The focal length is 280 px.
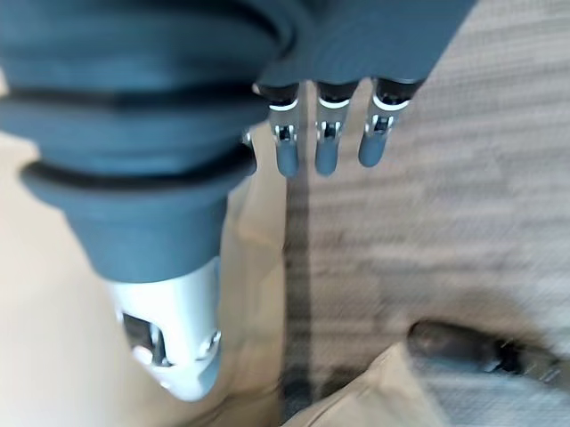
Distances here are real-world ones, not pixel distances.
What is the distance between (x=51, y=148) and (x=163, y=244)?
2.7 centimetres

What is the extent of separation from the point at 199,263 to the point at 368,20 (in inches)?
2.73

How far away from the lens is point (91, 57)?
0.137 ft

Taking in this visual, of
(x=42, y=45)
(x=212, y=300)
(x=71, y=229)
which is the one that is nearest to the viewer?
(x=42, y=45)

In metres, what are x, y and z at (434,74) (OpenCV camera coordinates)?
(0.329, -0.315, 0.575)

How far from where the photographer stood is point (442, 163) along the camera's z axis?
1.710ft

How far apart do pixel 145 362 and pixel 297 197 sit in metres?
0.530

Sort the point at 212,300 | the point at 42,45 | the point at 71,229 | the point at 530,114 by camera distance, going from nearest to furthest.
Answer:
1. the point at 42,45
2. the point at 71,229
3. the point at 212,300
4. the point at 530,114

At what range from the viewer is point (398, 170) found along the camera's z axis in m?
0.543

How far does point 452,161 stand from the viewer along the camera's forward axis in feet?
1.692

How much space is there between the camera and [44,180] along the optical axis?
0.054 metres

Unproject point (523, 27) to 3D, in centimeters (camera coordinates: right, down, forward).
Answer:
(49.4, -39.8, 54.2)

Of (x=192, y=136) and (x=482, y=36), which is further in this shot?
(x=482, y=36)

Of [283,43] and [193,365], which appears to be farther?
[193,365]

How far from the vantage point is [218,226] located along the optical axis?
76 millimetres

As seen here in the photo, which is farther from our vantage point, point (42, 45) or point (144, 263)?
point (144, 263)

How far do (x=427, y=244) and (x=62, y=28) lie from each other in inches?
21.68

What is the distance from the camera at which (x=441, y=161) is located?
0.522 metres

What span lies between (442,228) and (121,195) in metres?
0.549

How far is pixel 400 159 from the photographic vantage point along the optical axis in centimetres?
54.7

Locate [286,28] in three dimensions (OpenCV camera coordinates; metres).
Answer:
(0.003, -0.041, 0.058)

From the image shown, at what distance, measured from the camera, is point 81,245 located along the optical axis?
0.062 meters

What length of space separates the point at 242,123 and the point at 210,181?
1.5 cm
